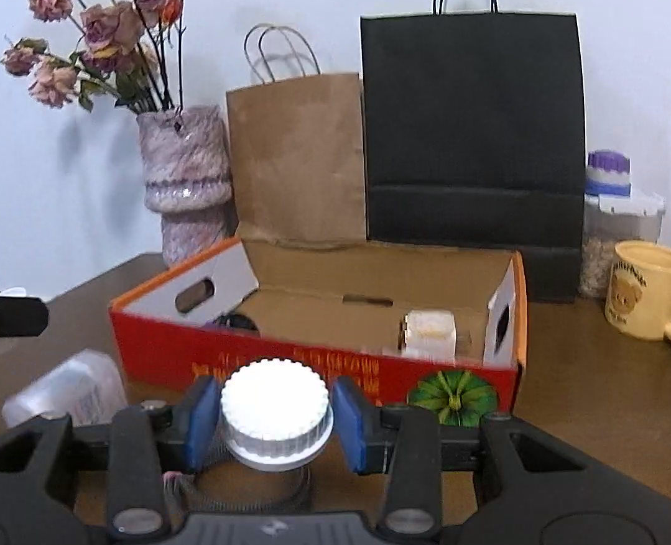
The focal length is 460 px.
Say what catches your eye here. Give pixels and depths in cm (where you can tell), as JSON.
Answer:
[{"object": "black cable", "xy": [244, 490]}, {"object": "box", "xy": [163, 344], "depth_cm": 34.7}, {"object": "clear plastic container", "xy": [70, 394]}]

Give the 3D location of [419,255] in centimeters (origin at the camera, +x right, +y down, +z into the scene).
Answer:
(8.9, -1.8, 48.6)

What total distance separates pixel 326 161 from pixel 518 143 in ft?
0.806

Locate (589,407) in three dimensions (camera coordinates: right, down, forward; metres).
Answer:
(0.203, 0.104, 0.314)

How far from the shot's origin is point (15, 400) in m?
0.238

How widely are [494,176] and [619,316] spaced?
0.670 ft

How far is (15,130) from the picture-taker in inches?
32.87

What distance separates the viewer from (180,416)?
98 millimetres

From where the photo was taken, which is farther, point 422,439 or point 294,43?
point 294,43

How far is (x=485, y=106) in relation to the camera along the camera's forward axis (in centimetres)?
46.1

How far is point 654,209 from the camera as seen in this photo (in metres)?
0.428

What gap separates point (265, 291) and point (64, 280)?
25.61 inches

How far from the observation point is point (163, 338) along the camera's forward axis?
34.4cm

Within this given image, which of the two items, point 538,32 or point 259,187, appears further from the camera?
point 259,187

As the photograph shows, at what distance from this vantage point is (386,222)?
0.539 metres

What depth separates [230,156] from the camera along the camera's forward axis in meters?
0.657

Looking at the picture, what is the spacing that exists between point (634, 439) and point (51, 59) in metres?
0.782

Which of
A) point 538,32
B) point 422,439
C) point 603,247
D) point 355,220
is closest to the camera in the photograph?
point 422,439
